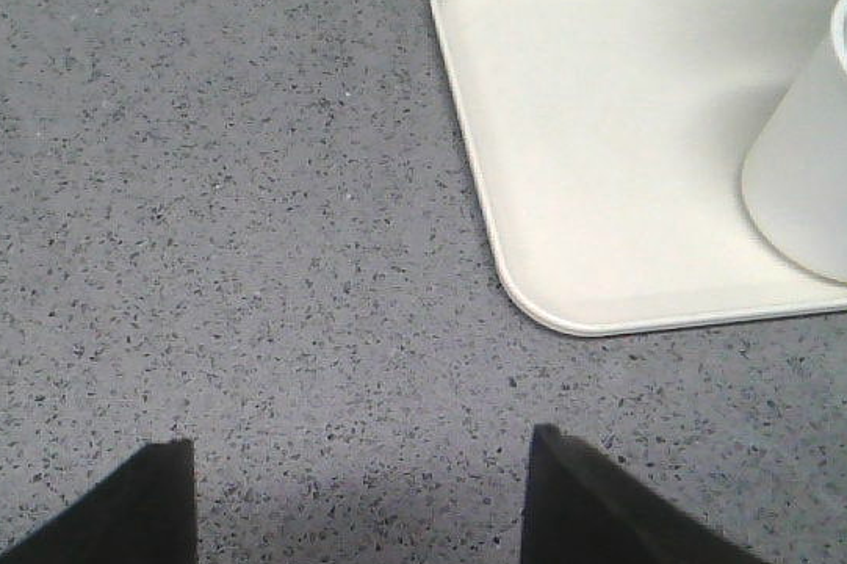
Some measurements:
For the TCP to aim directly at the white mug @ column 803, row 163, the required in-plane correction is 170 mm right and 22 mm up.
